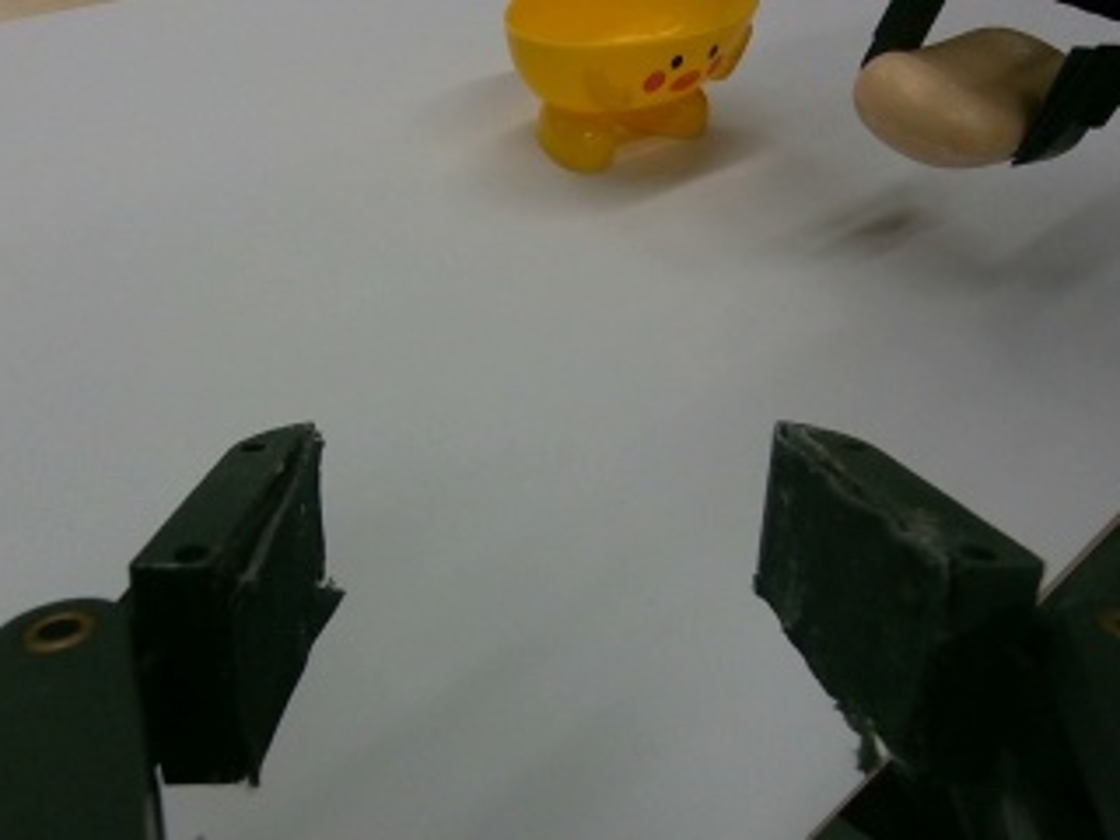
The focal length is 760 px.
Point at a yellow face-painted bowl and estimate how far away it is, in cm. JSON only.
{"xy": [614, 57], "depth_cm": 29.3}
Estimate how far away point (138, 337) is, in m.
0.25
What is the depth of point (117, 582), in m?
0.19
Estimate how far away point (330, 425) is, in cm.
22.8
